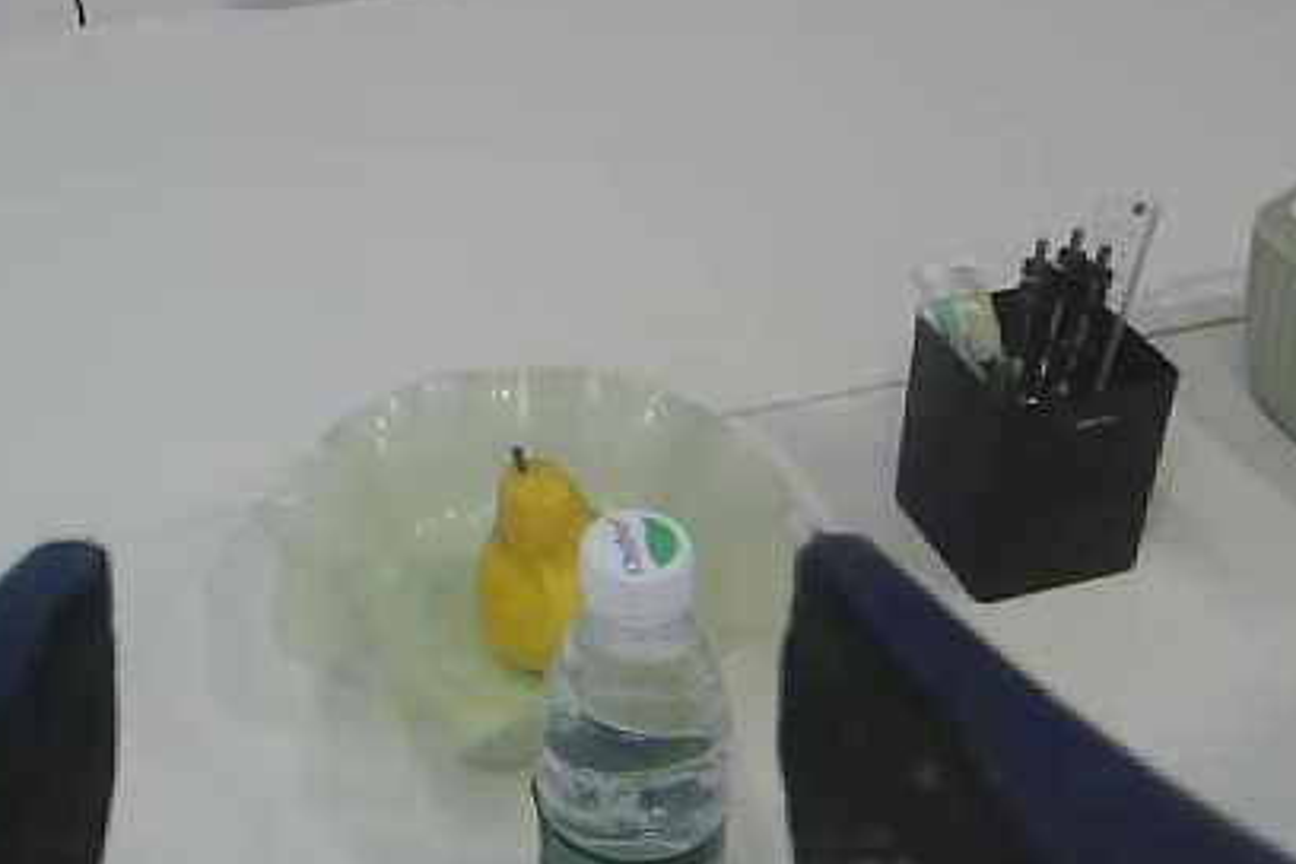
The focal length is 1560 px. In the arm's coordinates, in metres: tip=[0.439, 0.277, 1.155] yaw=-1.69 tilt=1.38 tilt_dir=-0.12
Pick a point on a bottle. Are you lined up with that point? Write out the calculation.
Bottle: at (633, 783)
Spot straight below the gripper: below the picture
Offset right in the picture ~ 0.055 m
Offset up in the picture ~ 0.215 m
Picture right, in the arm's axes = (cos(yaw), sin(yaw)) = (cos(-1.69), sin(-1.69)) = (-0.119, -0.993)
Picture up, in the arm's axes = (-sin(yaw), cos(yaw)) = (0.993, -0.119)
Move = offset right * picture right + offset up * picture up = 0.055 * (-0.119, -0.993) + 0.215 * (0.993, -0.119) = (0.207, -0.080) m
Target = tip + move = (0.439, 0.277) + (0.207, -0.080) = (0.646, 0.197) m
Length of the move = sqrt(0.207**2 + (-0.080)**2) = 0.222 m
Lined up (within 0.02 m)? 0.222 >= 0.02, so no
